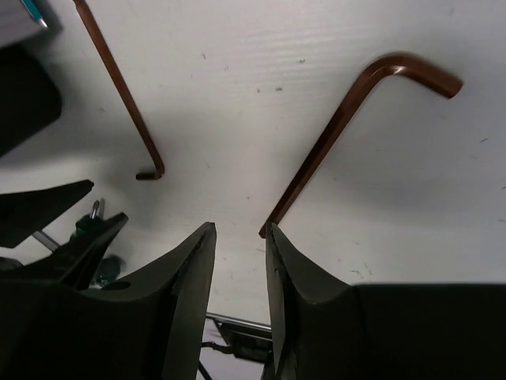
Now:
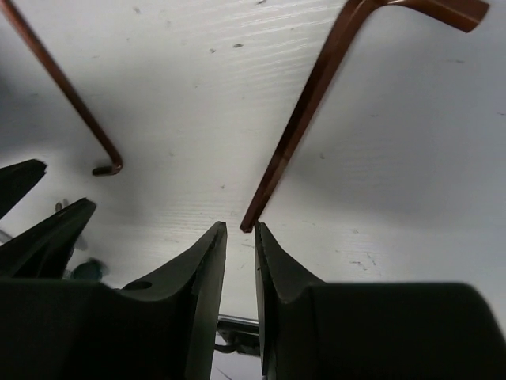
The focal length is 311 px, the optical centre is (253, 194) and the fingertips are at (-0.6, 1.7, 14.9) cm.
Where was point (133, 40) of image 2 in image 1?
[195, 76]
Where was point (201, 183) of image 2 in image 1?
[230, 193]
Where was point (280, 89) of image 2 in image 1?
[307, 124]
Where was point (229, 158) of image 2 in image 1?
[258, 174]
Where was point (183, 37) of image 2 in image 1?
[237, 78]
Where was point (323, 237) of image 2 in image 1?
[329, 246]
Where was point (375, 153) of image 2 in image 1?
[378, 179]
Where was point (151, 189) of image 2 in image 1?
[185, 195]
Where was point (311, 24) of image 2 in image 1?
[337, 80]
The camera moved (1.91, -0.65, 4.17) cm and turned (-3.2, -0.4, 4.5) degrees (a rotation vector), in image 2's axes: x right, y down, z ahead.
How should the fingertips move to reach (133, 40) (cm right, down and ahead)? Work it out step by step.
Match in image 1: (195, 76)
Lens distortion: small
Without the rotation = (195, 76) rotated by (3.2, 0.4, -4.5) degrees = (186, 61)
Shift in x = 186 - 133 = 53 px
Pixels from centre = 186 - 253 = -67 px
Depth = (focal length * move right - pixels from centre * move ahead) / shift = (311 * 1.91 - (-67) * 4.17) / 53 = (594.01 - (-279.39)) / 53 = 873.4 / 53 = 16.5 cm
Right of the camera ≈ -6.5 cm
Down from the camera ≈ -8.3 cm
From the fingertips = (right, down, depth) - fingertips = (-6.5, -8.3, 16.5) - (-0.6, 1.7, 14.9) = (-5.9, -10.0, 1.6) cm
If I closed now, would that point be between the fingertips? no
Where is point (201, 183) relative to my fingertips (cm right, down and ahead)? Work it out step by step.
Match in image 1: (230, 193)
Lens distortion: small
Without the rotation = (230, 193) rotated by (3.2, 0.4, -4.5) degrees = (231, 177)
Shift in x = 231 - 201 = 30 px
Pixels from centre = 231 - 253 = -22 px
Depth = (focal length * move right - pixels from centre * move ahead) / shift = (311 * 1.91 - (-22) * 4.17) / 30 = (594.01 - (-91.74)) / 30 = 685.75 / 30 = 22.9 cm
Right of the camera = (x - centre x) * depth / focal length = (201 - 253) * 22.9 / 311 = -3.8 cm
Down from the camera = (y - centre y) * depth / focal length = (183 - 194) * 22.9 / 311 = -0.8 cm
From the fingertips = (right, down, depth) - fingertips = (-3.8, -0.8, 22.9) - (-0.6, 1.7, 14.9) = (-3.2, -2.5, 8.0) cm
If I closed now, would that point be between the fingertips? no
